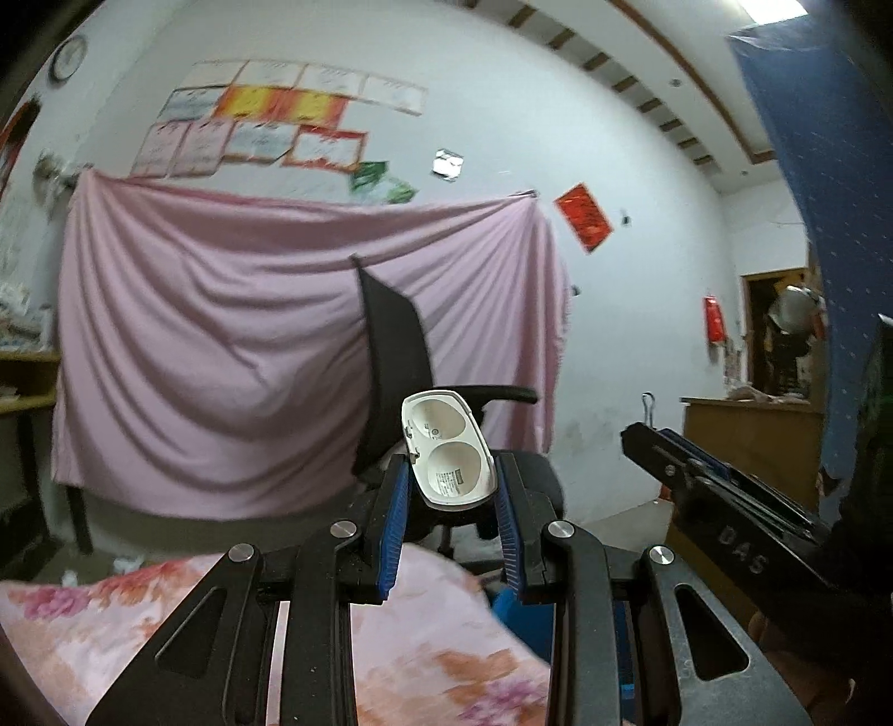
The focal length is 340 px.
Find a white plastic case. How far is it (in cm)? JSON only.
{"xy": [450, 450], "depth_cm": 12.4}
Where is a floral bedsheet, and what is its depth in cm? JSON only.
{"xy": [419, 659], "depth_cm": 18.8}
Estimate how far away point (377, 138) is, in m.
1.07
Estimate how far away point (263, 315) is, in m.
0.89
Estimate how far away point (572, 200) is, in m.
1.50
